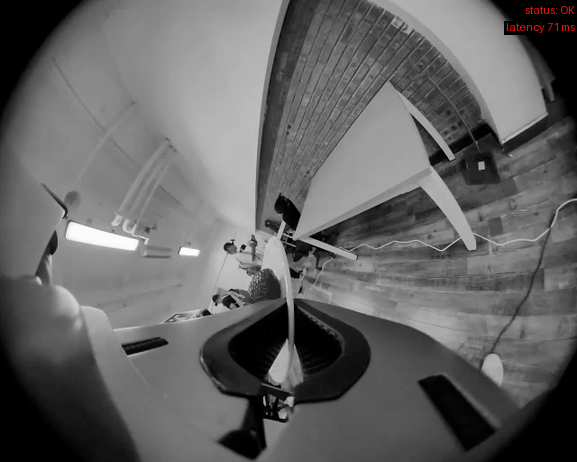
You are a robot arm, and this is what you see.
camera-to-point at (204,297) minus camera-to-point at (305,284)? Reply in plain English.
The distance from the camera to the point at (204,297) minus the distance to the point at (305,284) comes out to 6.1 feet.
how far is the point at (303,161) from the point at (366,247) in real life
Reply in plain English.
The 3D distance between the point at (366,247) and the point at (303,161) comes to 3.7 feet.
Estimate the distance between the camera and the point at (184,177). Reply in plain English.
The distance from the camera to the point at (184,177) is 7.6 feet.
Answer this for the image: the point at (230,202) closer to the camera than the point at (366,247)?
No
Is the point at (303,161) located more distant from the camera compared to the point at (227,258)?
No
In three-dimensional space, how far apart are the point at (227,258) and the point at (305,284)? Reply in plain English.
In the real scene, the point at (227,258) and the point at (305,284) are separated by 11.4 feet, point to point.
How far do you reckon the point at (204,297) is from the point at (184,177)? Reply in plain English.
As the crow flies, the point at (204,297) to the point at (184,177) is 13.5 feet.
